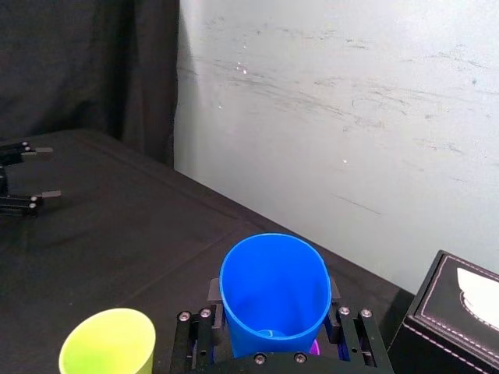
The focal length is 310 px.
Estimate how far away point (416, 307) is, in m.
0.27
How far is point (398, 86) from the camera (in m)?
0.57
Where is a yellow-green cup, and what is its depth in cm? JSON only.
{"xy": [113, 342], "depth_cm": 25.3}
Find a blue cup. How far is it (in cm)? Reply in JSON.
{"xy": [274, 276], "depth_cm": 18.5}
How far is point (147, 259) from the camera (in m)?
0.42
